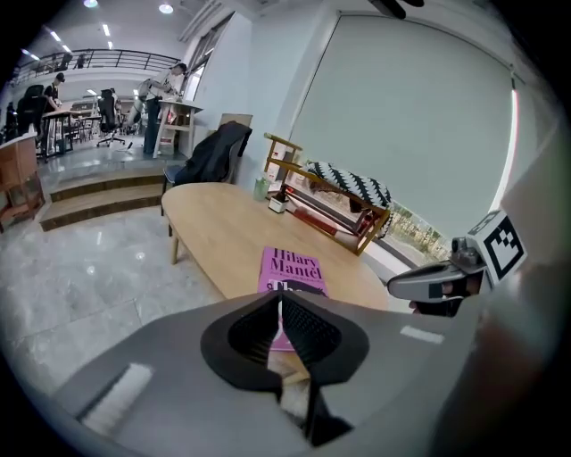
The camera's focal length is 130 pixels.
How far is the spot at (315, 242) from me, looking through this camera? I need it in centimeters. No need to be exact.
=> About 53cm
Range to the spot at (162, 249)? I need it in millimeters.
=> About 710mm
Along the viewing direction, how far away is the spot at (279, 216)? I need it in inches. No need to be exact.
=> About 24in
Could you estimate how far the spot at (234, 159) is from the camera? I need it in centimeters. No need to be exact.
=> About 85cm
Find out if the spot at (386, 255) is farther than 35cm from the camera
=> Yes
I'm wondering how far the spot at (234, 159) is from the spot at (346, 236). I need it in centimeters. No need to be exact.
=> About 88cm
